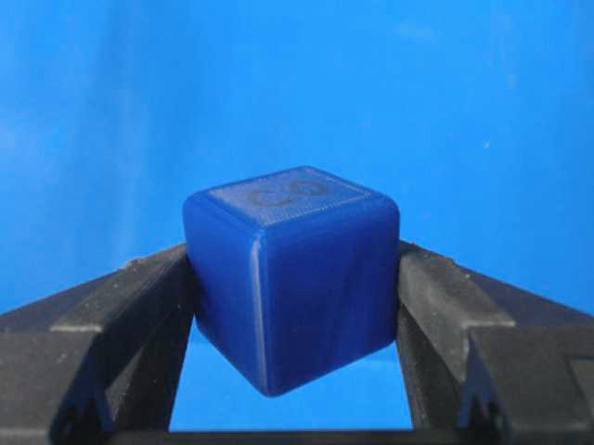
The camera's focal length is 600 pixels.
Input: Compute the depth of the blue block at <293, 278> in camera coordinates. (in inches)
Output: 4.7 in
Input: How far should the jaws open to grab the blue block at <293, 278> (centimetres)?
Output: 4.4 cm
